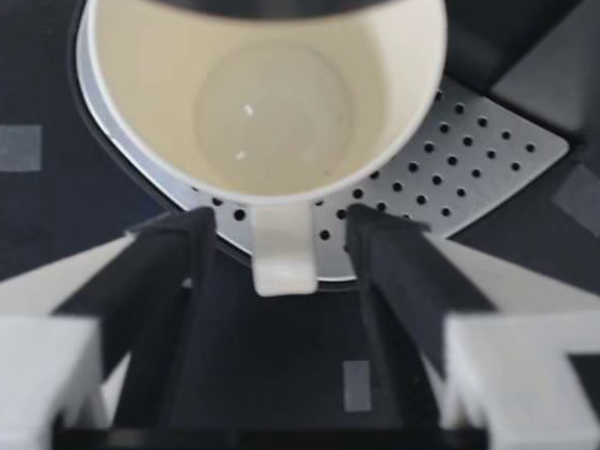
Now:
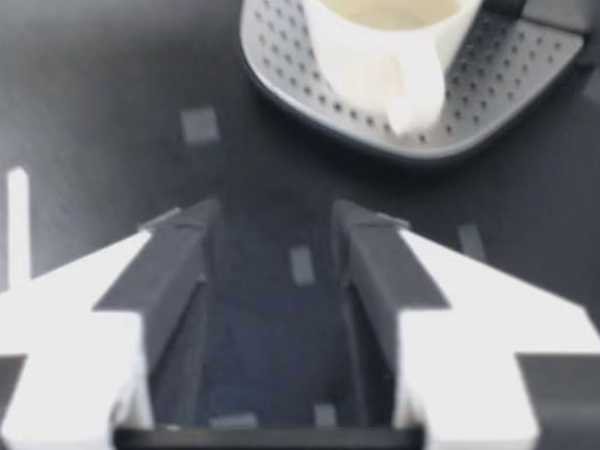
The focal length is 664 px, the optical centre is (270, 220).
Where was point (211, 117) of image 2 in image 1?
[35, 138]
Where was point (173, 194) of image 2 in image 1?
out of view
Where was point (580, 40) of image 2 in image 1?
[564, 145]
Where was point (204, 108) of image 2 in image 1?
[28, 125]
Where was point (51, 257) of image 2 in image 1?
out of view
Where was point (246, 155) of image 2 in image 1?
[77, 206]
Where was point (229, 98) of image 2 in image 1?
[65, 114]
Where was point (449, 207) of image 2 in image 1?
[338, 331]
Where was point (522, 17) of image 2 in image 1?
[492, 93]
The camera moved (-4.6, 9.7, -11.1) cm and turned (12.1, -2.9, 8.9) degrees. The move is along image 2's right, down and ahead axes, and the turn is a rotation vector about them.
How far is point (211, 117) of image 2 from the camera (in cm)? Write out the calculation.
Same point in image 1: (35, 138)
Lens distortion: small
Corrected for the turn = (35, 138) rotated by (-12.1, 2.9, -8.9) degrees = (73, 313)
Disparity in y = 313 - 117 = 196 px
Pixels from centre = 313 - 220 = 93 px
Depth = (focal length * move down - pixels from centre * move ahead) / disparity = (664 * 9.7 - 93 * (-11.1)) / 196 = (6440.8 - (-1032.3)) / 196 = 7473.1 / 196 = 38.1 cm
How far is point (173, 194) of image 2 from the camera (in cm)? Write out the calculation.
Same point in image 1: out of view, so can't triangulate
Depth ~ 36.7 cm
